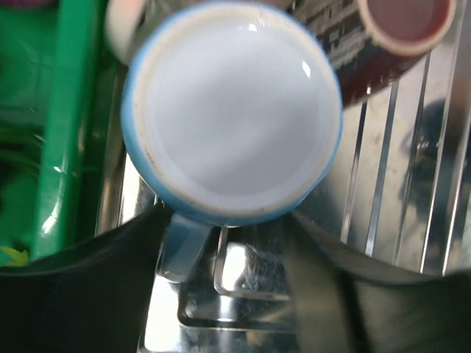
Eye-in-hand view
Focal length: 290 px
**If the brown cup at (373, 40) had to go to where the metal tray at (391, 198) is, what would the move be in the camera's left/right, up/down and forward/back directions?**
6.2 centimeters to the right / 6.6 centimeters down / 10.1 centimeters forward

**Seen from the wrist camera, is moving the mug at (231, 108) toward the brown cup a move to the right or to the left?**
Right

**In comparison to the mug, how is the metal tray at (391, 198) placed relative to the camera: farther or closer?**
Farther

